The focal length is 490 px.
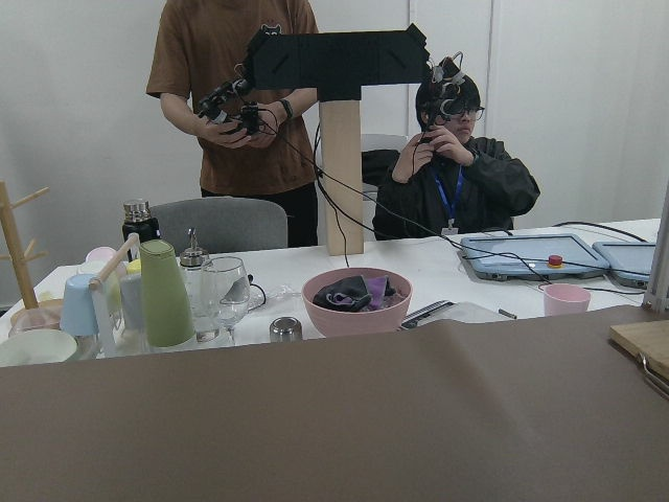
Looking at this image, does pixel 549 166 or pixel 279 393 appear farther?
pixel 549 166

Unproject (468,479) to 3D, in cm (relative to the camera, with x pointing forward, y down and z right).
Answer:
(44.8, 20.8, 12.3)

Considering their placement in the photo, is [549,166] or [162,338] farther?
[549,166]

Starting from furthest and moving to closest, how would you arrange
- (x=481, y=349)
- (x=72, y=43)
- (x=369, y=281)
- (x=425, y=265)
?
(x=72, y=43)
(x=425, y=265)
(x=369, y=281)
(x=481, y=349)

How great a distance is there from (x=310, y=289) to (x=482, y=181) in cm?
74.7

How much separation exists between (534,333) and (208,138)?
1.03 m

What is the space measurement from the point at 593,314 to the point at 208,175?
122.3 centimetres

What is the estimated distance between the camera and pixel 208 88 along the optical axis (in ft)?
4.82

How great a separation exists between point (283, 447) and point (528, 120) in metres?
2.52

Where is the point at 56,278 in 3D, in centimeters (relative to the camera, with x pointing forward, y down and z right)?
(122.3, 6.3, -70.1)

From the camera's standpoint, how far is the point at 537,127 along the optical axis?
2608mm

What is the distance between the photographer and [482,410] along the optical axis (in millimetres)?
537

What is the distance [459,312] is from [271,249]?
26.08 inches

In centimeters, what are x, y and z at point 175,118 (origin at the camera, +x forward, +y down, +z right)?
(142.3, -39.6, -46.8)

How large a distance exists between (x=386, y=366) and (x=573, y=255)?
73.5 cm

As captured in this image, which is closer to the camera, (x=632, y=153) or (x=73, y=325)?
(x=73, y=325)

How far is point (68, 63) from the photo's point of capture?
7.190 feet

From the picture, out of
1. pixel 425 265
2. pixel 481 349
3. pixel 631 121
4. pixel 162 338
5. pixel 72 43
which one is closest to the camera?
pixel 481 349

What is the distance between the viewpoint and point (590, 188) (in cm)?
277.2

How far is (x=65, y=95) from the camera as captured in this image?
88.16 inches

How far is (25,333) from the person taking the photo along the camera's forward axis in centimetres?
79.9

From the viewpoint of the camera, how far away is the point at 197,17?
1.40 m

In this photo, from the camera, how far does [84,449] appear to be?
1.656 feet
